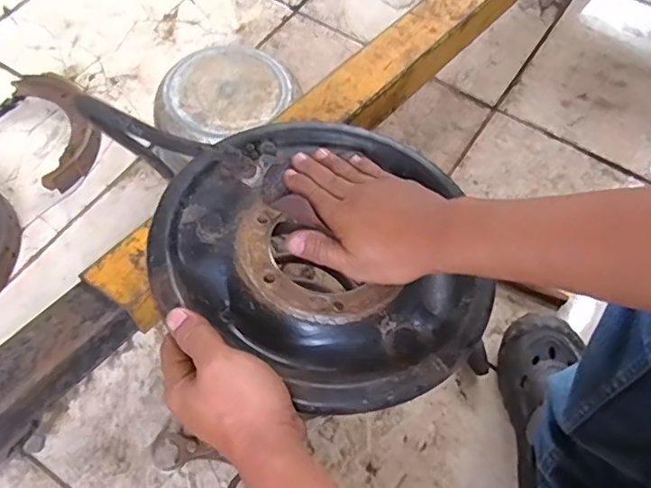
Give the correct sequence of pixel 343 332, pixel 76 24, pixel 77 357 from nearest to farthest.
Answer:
1. pixel 343 332
2. pixel 77 357
3. pixel 76 24

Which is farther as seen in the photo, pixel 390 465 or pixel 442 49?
pixel 442 49

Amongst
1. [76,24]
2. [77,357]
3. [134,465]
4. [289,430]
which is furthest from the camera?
[76,24]

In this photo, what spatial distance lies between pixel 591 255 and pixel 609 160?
2.132ft

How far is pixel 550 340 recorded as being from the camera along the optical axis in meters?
0.691

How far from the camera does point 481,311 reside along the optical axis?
0.431 m

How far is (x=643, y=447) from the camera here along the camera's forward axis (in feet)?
1.651

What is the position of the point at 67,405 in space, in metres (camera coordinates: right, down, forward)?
(-0.314, 0.197, 0.694)

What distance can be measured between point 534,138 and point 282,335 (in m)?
0.659

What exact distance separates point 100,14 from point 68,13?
5.6cm

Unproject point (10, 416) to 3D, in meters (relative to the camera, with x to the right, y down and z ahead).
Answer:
(-0.298, 0.163, 0.539)

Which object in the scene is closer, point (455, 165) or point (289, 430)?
point (289, 430)

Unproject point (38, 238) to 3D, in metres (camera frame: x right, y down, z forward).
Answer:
(-0.398, -0.008, 0.789)

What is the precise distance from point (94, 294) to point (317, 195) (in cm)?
27.6

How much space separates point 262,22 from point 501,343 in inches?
26.64

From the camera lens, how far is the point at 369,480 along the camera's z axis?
661mm

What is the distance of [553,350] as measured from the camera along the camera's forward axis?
688mm

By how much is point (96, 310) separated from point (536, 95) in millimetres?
773

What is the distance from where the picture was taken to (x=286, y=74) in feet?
2.588

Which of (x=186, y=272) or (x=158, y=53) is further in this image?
(x=158, y=53)

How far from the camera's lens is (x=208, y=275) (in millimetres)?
438

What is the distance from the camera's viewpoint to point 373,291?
44.1 centimetres

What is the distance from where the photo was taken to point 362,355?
0.419 meters
